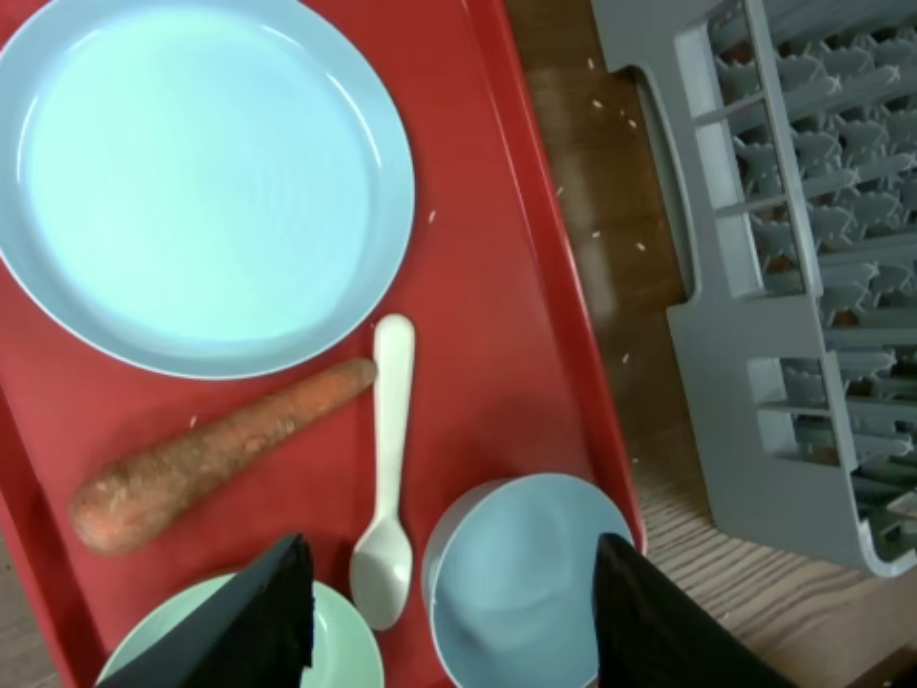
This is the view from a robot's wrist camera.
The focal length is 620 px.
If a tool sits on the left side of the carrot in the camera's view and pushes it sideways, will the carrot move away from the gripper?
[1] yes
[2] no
2
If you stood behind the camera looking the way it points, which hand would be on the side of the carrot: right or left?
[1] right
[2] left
2
